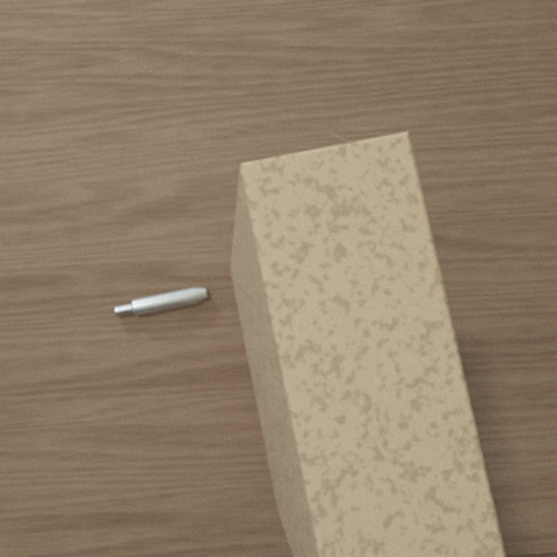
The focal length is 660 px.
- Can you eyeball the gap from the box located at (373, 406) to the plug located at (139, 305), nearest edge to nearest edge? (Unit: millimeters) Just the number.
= 16
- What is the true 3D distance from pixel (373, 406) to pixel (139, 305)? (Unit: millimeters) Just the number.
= 229
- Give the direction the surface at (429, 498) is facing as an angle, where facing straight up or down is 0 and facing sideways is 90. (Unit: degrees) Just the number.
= 0
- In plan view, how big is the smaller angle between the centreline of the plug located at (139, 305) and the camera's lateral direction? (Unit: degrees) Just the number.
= 12
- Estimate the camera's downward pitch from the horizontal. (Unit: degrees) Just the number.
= 83
